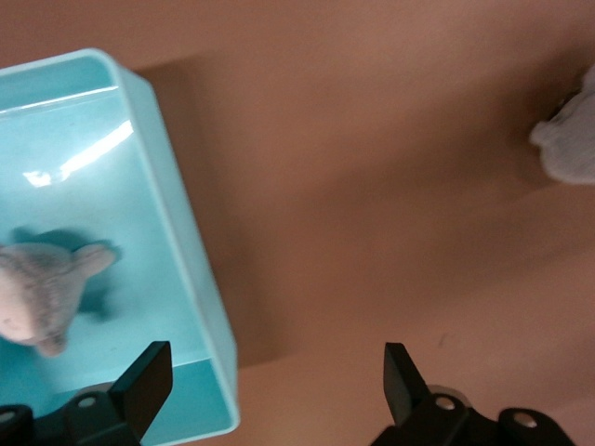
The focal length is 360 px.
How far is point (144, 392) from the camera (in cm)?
12.7
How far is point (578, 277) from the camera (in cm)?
42.8
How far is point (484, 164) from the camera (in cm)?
37.2
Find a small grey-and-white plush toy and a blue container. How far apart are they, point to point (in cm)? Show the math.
Small grey-and-white plush toy: at (44, 276), depth ≈ 30.6 cm
Blue container: at (89, 174), depth ≈ 33.6 cm
Difference in the image plane ≈ 9.5 cm
Depth difference = 33.6 - 30.6 = 3.0 cm
Total distance = √(difference in the image plane² + depth difference²) = √(9.5² + 3.0²) = 10.0 cm
